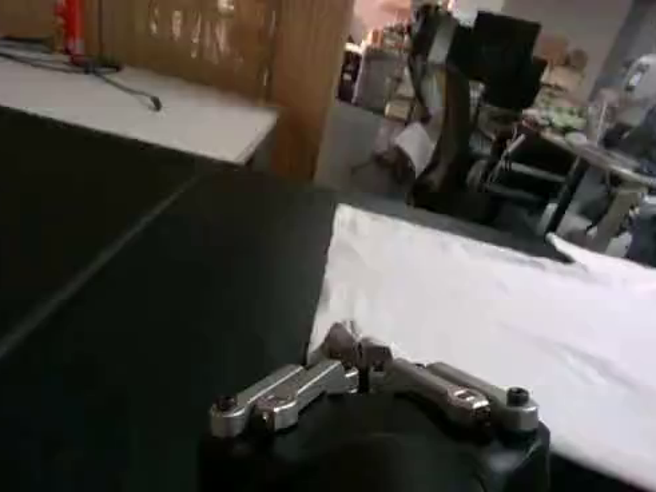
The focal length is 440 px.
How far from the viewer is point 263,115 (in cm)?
109.9

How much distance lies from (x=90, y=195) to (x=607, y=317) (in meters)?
0.625

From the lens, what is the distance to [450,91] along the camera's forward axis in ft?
5.928

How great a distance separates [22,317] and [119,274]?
3.40 inches

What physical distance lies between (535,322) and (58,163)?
0.614 metres

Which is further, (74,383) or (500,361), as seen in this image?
(500,361)

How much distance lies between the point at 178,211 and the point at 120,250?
114 millimetres

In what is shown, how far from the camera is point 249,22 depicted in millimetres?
1286

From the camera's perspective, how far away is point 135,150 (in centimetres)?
68.0

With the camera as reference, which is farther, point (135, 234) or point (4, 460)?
point (135, 234)

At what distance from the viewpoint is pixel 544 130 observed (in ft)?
7.082

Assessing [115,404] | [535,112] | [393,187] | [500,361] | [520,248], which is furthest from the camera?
[393,187]

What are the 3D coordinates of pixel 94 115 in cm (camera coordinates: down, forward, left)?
(-24.1, 82.1, 43.3)

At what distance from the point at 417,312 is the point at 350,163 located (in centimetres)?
348.6

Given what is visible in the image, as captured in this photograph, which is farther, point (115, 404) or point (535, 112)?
point (535, 112)

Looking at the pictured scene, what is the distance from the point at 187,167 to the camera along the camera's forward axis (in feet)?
2.171

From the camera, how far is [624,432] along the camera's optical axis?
34.6 cm

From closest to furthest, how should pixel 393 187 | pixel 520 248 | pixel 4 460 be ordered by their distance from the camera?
pixel 4 460, pixel 520 248, pixel 393 187

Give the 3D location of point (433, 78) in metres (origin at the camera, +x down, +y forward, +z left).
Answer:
(-1.425, 3.714, -0.898)

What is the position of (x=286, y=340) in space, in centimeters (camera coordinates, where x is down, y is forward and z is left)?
(7.9, 37.1, 3.5)

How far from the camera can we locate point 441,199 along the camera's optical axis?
5.920ft

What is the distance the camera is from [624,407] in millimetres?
374

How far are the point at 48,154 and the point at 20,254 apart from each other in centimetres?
26.1
